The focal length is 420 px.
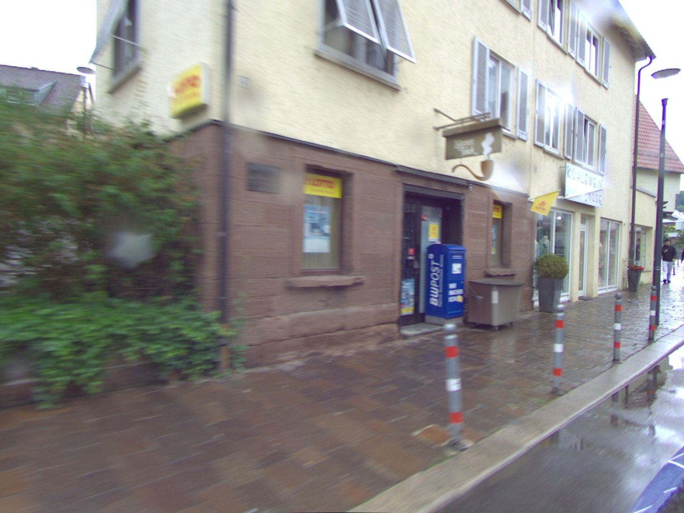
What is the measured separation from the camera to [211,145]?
14.4ft

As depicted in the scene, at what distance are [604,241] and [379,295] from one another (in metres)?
12.9

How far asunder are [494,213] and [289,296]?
18.5 feet

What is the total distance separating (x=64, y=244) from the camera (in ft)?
14.3

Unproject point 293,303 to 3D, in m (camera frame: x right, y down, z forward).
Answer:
(-0.59, 0.55, 5.22)

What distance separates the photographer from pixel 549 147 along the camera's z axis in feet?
34.0

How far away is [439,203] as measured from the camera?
25.6 ft

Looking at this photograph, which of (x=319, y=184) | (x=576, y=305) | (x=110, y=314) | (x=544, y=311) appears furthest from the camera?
(x=576, y=305)

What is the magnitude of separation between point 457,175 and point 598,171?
7.61 metres

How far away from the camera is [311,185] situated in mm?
5619

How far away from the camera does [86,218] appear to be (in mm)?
4201

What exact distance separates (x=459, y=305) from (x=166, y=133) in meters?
5.39

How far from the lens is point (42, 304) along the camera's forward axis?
3.64 metres

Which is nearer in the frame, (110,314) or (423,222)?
(110,314)

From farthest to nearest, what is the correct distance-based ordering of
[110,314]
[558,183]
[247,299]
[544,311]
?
[558,183]
[544,311]
[247,299]
[110,314]

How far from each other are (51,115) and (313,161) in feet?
9.20

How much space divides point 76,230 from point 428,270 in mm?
5409

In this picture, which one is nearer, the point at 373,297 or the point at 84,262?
the point at 84,262

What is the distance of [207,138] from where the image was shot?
14.5 ft

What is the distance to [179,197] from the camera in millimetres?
4506

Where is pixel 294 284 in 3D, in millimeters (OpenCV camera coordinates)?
(-574, 333, 5153)

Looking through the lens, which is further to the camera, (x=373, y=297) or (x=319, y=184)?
(x=373, y=297)

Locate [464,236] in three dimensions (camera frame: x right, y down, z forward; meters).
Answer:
(2.23, -0.36, 7.72)
